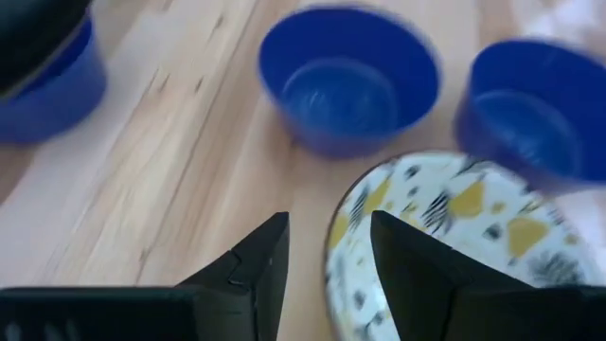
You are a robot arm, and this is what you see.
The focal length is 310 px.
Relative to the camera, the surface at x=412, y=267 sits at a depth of 7.6 centimetres.
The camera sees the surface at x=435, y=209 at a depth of 17.7 centimetres.
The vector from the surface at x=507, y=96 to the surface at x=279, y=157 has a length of 19.5 centimetres.
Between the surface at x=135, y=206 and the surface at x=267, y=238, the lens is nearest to the surface at x=267, y=238.
